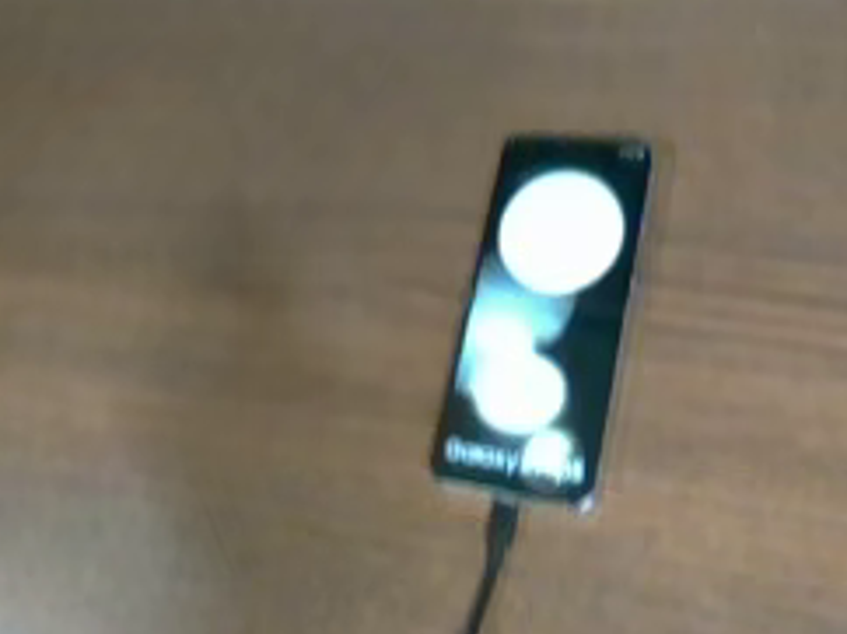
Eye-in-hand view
the phone @ column 554, row 264 width, estimated: 7.0 cm
